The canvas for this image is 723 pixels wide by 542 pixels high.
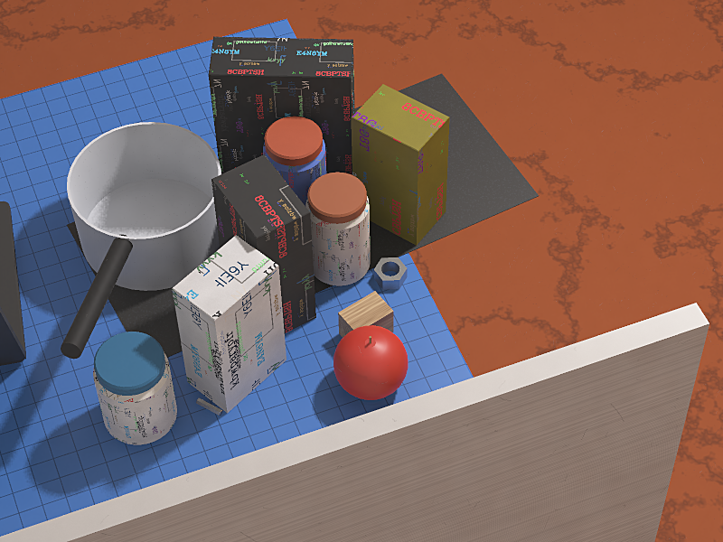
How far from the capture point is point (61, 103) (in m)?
2.091

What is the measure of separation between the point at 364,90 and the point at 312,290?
1.282m

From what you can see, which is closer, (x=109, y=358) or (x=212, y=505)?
(x=212, y=505)

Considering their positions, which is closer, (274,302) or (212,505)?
(212,505)

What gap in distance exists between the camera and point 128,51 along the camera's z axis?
3.147 m

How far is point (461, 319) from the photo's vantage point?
9.074ft

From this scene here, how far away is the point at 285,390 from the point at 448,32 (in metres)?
1.472

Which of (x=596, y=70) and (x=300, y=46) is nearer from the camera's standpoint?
(x=300, y=46)

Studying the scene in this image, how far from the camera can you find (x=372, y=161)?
1884 millimetres

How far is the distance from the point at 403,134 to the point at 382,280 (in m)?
0.170

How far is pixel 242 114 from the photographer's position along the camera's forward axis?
6.179 feet

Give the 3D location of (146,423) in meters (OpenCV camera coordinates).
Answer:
(-0.220, 0.156, 1.756)

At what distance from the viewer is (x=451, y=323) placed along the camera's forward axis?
2.761m

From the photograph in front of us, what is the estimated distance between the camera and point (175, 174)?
6.560 ft

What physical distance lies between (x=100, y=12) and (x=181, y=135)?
1.341 m

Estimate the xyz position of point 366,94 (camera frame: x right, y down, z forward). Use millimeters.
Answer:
(9, -316, 3073)

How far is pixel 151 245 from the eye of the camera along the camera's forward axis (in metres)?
1.847

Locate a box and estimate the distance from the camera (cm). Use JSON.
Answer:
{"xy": [401, 162], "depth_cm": 185.2}
